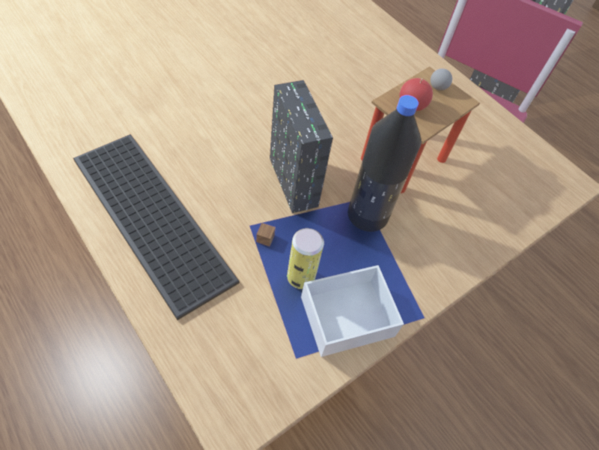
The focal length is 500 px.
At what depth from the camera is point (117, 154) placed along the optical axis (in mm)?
1052

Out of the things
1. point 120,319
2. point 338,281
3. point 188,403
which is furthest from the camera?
point 120,319

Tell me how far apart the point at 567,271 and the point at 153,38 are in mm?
1863

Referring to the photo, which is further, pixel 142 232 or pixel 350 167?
pixel 350 167

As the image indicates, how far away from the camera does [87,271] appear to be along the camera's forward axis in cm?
192.2

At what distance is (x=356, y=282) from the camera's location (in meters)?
0.937

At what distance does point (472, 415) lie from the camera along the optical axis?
1754 millimetres

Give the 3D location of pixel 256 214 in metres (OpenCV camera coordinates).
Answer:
(-0.088, -0.022, 1.021)

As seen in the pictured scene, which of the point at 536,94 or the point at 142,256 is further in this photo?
the point at 536,94

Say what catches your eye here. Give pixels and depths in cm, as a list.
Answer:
- can (305, 257): 83.4 cm
- box (299, 145): 87.2 cm
- block (265, 234): 96.1 cm
- bottle (385, 166): 85.6 cm

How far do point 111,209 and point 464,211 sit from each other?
730mm

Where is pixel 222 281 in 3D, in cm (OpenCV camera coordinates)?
(-14.2, 10.4, 91.5)

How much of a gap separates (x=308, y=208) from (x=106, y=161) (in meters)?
0.432

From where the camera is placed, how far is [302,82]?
94.2 cm

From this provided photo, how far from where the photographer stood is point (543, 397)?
181.2cm

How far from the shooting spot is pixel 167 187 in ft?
3.346

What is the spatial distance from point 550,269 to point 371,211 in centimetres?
150.0

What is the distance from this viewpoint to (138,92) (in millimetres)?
1182
